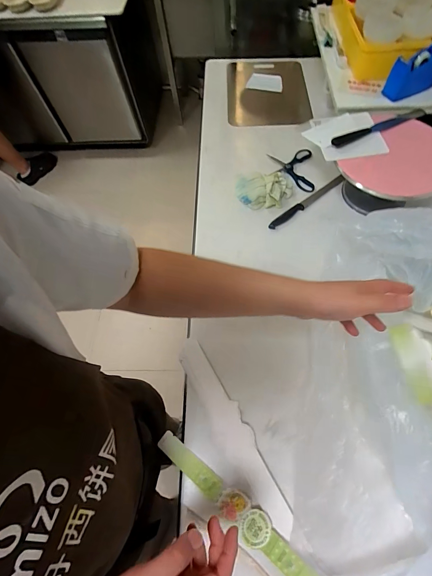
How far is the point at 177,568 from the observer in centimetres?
27.3

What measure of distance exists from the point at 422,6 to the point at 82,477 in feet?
4.215

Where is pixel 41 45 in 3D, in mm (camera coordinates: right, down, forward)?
(-912, -1280, 1662)

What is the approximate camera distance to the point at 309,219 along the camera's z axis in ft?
2.643

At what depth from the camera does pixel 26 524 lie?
0.258 metres

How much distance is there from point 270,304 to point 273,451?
13.31 inches

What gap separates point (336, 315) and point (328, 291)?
3.0 cm

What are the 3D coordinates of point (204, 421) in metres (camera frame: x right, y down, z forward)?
(-0.021, 0.271, 0.593)

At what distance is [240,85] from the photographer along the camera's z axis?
1.102 m

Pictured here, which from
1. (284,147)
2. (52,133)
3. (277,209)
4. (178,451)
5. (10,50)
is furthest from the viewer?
(52,133)

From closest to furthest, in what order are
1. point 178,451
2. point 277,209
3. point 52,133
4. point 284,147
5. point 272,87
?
point 178,451, point 277,209, point 284,147, point 272,87, point 52,133

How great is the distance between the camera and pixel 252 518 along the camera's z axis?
1.613ft

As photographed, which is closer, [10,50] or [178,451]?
[178,451]

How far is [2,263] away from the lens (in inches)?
8.50

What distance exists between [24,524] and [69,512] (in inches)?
1.79

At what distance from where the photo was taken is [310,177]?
86.3 centimetres

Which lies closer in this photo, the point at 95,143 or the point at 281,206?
the point at 281,206

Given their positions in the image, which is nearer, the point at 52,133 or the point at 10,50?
the point at 10,50

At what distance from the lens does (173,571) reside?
0.271 m

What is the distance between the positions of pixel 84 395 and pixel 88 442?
59 mm

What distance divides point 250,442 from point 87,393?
0.387m

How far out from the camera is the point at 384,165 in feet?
2.299

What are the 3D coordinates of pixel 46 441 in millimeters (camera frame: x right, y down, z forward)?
(-144, 133, 262)
